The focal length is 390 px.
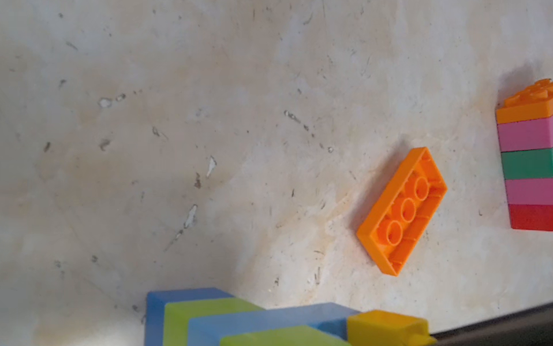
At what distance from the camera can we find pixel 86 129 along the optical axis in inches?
5.14

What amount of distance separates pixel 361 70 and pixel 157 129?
11.8 cm

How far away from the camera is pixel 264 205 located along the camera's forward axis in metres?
0.177

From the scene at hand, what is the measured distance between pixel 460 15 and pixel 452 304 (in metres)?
0.173

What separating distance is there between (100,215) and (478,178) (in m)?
0.252

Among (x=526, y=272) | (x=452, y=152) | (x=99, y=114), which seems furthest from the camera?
(x=526, y=272)

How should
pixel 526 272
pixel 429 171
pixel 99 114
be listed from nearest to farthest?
pixel 99 114 < pixel 429 171 < pixel 526 272

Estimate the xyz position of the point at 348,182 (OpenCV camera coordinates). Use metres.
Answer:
(0.036, 0.006, 0.210)

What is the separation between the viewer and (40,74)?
122mm

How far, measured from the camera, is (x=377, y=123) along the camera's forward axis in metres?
0.224

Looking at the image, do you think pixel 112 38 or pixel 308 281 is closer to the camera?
pixel 112 38

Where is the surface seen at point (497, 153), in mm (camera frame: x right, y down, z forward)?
(153, -11, 301)

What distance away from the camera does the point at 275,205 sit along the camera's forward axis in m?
0.180

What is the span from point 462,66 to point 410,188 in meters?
0.097

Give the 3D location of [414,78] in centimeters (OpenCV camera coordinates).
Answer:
(7.8, -5.0, 24.4)

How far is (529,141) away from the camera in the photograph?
291mm

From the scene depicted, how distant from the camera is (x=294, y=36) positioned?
0.623ft

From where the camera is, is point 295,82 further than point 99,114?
Yes

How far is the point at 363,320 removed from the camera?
0.118m

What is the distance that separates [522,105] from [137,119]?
0.260m

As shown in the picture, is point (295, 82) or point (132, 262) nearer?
point (132, 262)

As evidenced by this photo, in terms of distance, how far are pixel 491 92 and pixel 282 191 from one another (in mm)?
192

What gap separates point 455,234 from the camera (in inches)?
10.58
